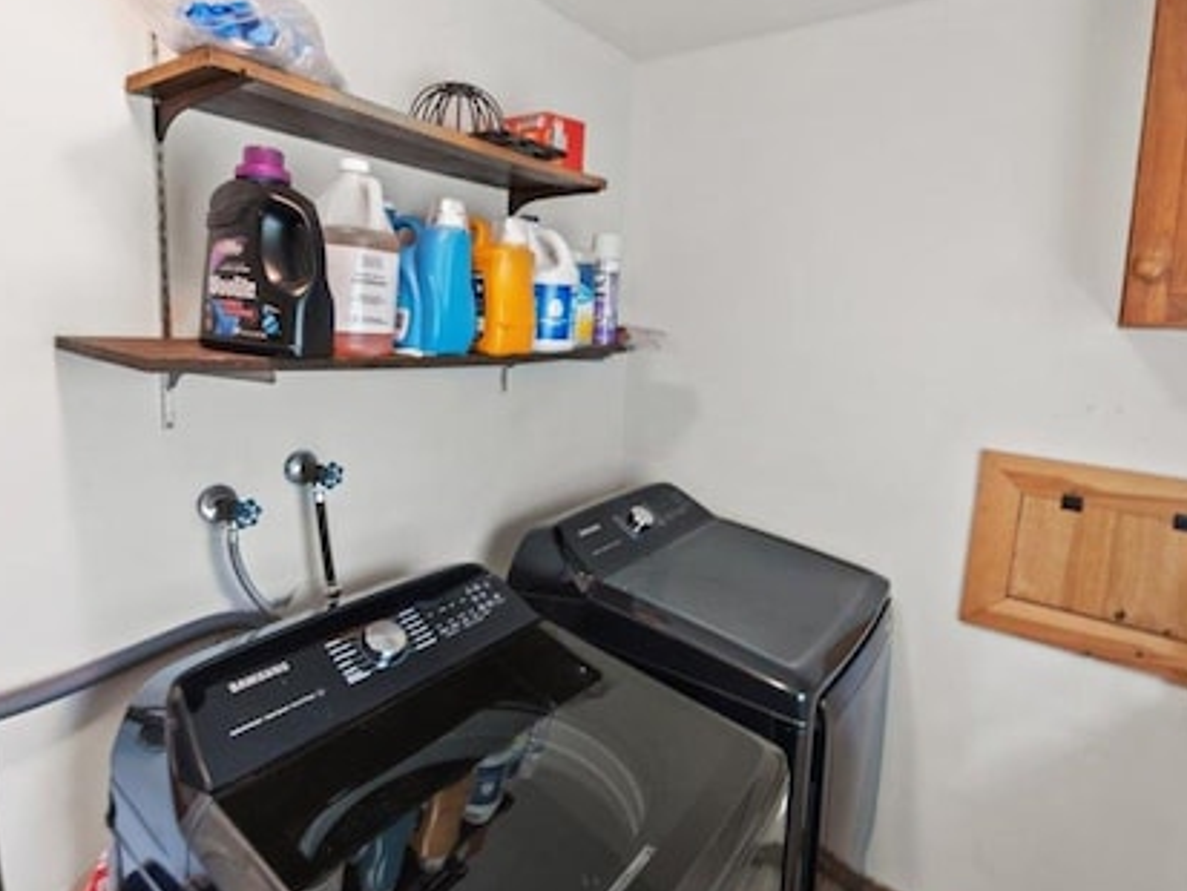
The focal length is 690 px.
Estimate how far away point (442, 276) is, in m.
1.215
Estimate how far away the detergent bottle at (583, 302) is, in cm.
156.3
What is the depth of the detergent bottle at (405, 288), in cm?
120.2
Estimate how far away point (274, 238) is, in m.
0.967
